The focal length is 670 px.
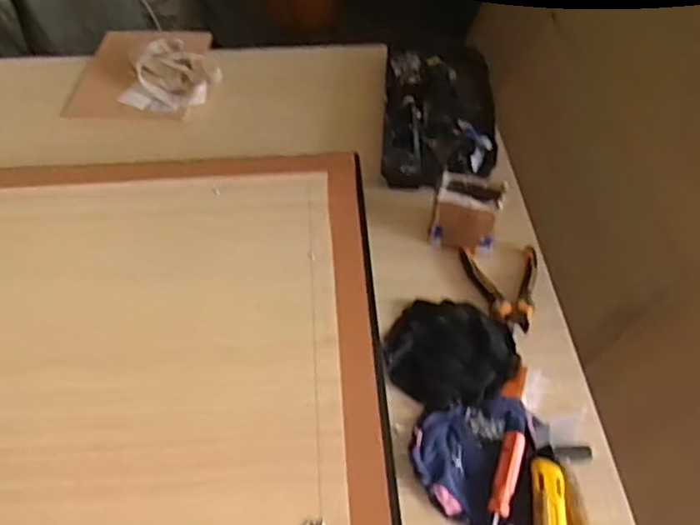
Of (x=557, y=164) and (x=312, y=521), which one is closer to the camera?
(x=312, y=521)

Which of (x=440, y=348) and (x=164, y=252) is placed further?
(x=164, y=252)

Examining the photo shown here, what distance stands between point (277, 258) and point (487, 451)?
1.138ft

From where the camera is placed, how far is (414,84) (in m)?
1.13

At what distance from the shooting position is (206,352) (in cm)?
78.5

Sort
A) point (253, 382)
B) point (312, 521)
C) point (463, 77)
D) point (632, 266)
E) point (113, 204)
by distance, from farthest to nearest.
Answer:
1. point (632, 266)
2. point (463, 77)
3. point (113, 204)
4. point (253, 382)
5. point (312, 521)

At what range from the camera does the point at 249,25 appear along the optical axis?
2.35 m

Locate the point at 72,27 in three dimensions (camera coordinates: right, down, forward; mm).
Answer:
(-741, -628, 1793)

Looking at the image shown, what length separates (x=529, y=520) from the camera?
66.7 centimetres

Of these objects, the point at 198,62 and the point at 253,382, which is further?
the point at 198,62

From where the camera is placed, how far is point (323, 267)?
837 mm

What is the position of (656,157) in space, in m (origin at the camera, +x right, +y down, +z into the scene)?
(0.706, -0.243, 1.546)

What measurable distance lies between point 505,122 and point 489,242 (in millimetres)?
1195

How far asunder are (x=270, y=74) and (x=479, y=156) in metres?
0.42

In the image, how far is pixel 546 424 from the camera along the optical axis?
73.2cm

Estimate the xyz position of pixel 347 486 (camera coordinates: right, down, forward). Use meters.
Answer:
(-0.002, 0.219, 0.655)

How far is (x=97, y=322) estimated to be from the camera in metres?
0.82

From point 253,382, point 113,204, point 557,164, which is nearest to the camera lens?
point 253,382

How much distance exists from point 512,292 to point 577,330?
0.89 m

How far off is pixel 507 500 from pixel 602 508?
0.337 feet

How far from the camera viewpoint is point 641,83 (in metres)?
1.60

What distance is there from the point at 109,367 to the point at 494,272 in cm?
49.0

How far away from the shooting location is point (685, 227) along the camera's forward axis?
1429 millimetres
